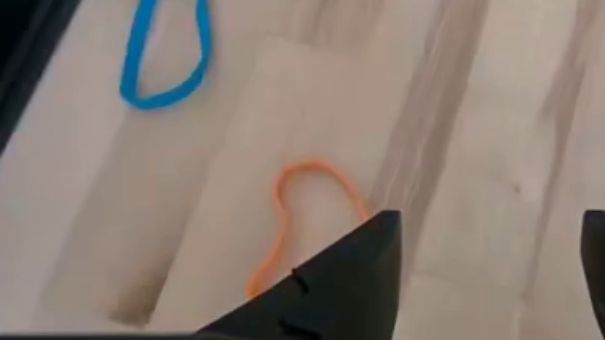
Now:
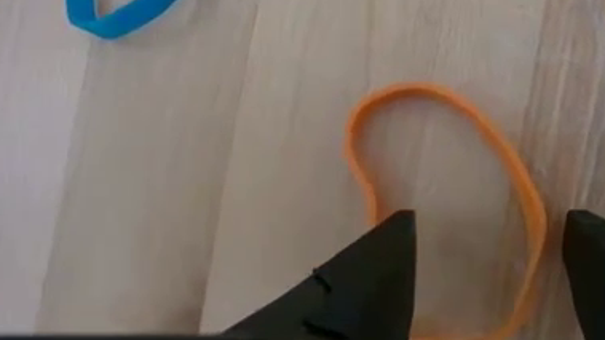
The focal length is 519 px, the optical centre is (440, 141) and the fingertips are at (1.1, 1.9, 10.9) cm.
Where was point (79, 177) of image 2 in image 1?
[101, 188]
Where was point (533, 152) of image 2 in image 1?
[374, 209]
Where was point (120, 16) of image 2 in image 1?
[151, 99]
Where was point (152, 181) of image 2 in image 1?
[150, 196]
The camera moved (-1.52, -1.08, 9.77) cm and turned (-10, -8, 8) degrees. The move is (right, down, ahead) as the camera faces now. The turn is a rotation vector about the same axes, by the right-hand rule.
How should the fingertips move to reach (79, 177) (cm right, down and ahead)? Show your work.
Same point in image 1: (101, 188)
Lens distortion: small
With the camera's turn undone = (101, 188) rotated by (10, 8, -8) degrees = (201, 135)
Shift in x = 201 - 79 = 122 px
Pixels from centre = 201 - 440 = -239 px
Depth = (focal length · move right - pixels from centre · move ahead) / shift = (519 · (-1.52) - (-239) · 9.77) / 122 = (-788.88 - (-2335.03)) / 122 = 1546.15 / 122 = 12.7 cm
Right of the camera ≈ -9.0 cm
Down from the camera ≈ 0.9 cm
From the fingertips = (right, down, depth) - fingertips = (-9.0, 0.9, 12.7) - (1.1, 1.9, 10.9) = (-10.1, -1.0, 1.8) cm
Between the fingers? no
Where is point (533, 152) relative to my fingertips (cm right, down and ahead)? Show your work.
Same point in image 1: (374, 209)
Lens distortion: small
With the camera's turn undone = (374, 209) rotated by (10, 8, -8) degrees = (451, 121)
Shift in x = 451 - 533 = -82 px
Pixels from centre = 451 - 440 = 11 px
Depth = (focal length · move right - pixels from centre · move ahead) / shift = (519 · (-1.52) - 11 · 9.77) / (-82) = (-788.88 - 107.47) / (-82) = -896.35 / (-82) = 10.9 cm
Right of the camera = (x - centre x) · depth / focal length = (533 - 440) · 10.9 / 519 = 2.0 cm
Down from the camera = (y - centre y) · depth / focal length = (152 - 141) · 10.9 / 519 = 0.2 cm
From the fingertips = (right, down, depth) - fingertips = (2.0, 0.2, 10.9) - (1.1, 1.9, 10.9) = (0.9, -1.7, 0.0) cm
Between the fingers? maybe
